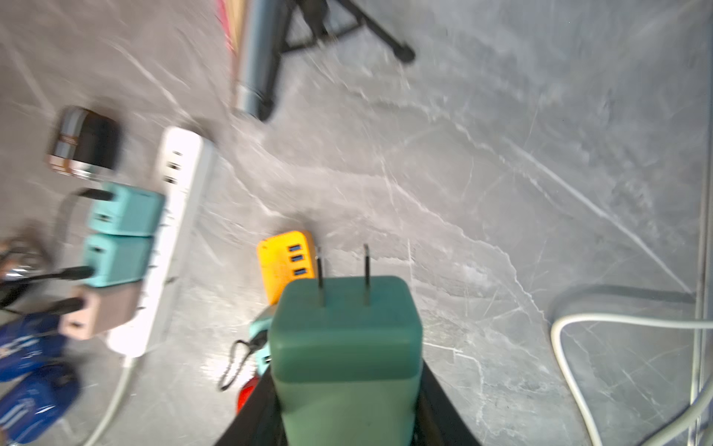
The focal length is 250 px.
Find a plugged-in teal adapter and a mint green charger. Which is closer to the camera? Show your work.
Plugged-in teal adapter: pixel (127, 216), depth ≈ 22.0 cm
Mint green charger: pixel (345, 349), depth ≈ 6.5 cm
Compare the depths: 6.5 < 22.0
Closer to the camera: mint green charger
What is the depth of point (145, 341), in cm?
25.6
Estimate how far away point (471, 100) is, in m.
0.267
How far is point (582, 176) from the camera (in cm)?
25.6
